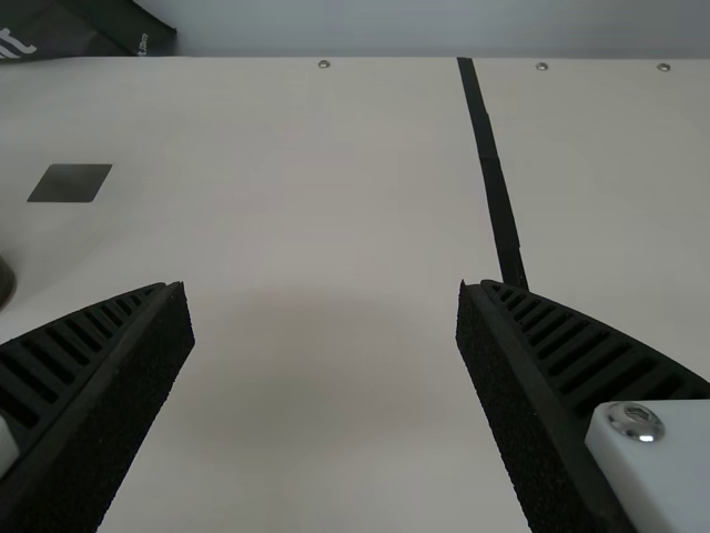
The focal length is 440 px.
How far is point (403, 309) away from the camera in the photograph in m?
0.307

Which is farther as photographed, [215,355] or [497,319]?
[215,355]

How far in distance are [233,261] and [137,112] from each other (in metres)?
0.220

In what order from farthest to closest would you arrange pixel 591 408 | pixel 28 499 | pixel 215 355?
pixel 215 355 → pixel 591 408 → pixel 28 499

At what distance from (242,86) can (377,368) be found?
1.123 feet

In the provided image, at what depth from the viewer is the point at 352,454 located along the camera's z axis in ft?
0.821

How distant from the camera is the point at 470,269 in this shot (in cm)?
33.0

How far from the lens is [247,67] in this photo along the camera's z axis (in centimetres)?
48.4

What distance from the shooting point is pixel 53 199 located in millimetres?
355

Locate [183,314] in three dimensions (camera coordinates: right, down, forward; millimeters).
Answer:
(-50, 14, 125)

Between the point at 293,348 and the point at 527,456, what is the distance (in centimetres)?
21.4

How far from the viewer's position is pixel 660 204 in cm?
37.9

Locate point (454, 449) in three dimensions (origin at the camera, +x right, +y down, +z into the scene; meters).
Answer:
(0.058, 0.107, 0.254)

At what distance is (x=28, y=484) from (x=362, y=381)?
22.3 cm

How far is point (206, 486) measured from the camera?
9.30 inches

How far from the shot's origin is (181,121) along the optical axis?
1.387ft

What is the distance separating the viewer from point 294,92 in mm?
458

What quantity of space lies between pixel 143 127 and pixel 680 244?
488mm

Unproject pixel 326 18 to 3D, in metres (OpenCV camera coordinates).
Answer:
(-0.035, -0.294, 0.514)

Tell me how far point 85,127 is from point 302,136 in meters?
0.207

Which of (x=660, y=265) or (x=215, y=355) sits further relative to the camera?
(x=660, y=265)

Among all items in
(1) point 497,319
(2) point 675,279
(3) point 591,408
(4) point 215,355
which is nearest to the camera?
(3) point 591,408

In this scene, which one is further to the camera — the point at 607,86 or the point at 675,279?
the point at 607,86
